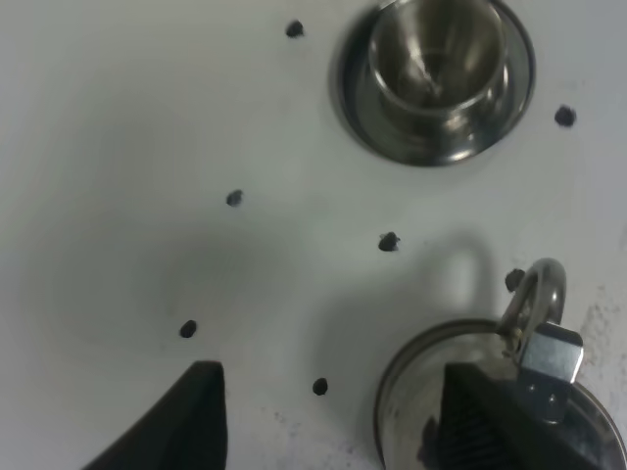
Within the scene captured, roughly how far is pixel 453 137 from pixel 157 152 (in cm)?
16.1

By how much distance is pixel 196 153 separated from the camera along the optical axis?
12.95 inches

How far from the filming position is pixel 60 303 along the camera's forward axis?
1.092 feet

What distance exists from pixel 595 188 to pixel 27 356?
1.029ft

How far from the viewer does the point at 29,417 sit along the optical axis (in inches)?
13.01

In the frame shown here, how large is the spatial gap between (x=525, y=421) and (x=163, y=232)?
0.863 ft

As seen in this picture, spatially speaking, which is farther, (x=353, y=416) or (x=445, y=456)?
(x=353, y=416)

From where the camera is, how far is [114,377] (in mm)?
324

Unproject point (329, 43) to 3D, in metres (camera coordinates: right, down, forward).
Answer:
(0.006, -0.105, 0.324)

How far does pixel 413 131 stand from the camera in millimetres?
307

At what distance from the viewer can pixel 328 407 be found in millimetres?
306

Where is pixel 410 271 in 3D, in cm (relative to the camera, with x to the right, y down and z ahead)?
(4.8, 1.7, 30.6)

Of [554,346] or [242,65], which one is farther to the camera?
[242,65]

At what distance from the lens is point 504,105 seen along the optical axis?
0.993ft

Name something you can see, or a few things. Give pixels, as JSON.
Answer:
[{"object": "teapot lid", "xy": [421, 401]}]

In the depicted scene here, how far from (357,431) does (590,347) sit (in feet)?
0.398

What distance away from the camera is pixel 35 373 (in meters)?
0.332

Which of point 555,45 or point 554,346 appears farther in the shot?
point 555,45
